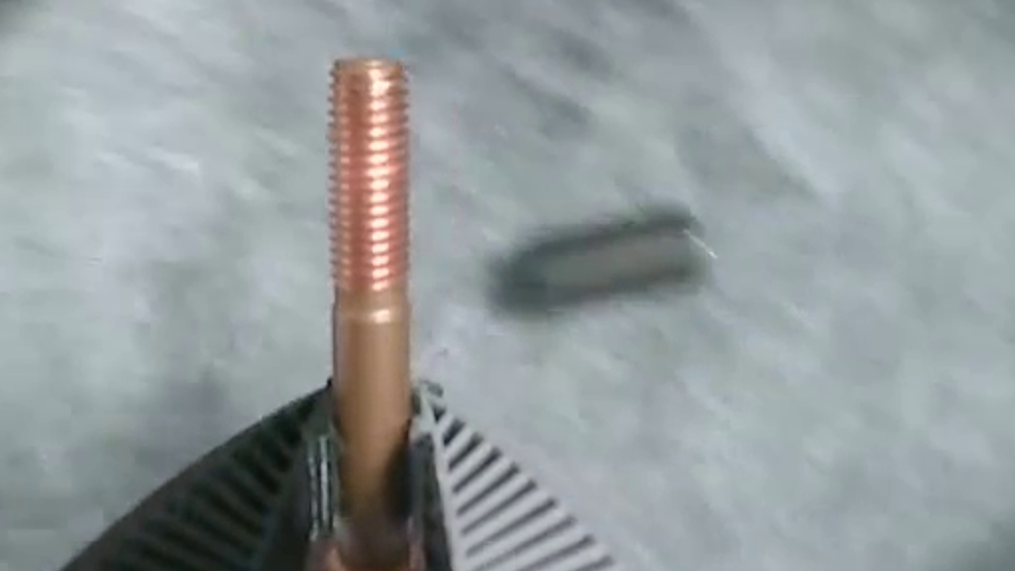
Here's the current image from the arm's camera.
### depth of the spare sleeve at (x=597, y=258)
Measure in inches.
~8.0 inches.

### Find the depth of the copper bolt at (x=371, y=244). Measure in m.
~0.104 metres.

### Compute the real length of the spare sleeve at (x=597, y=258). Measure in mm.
~47 millimetres.

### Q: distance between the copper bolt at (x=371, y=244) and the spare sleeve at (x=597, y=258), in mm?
~110 millimetres.

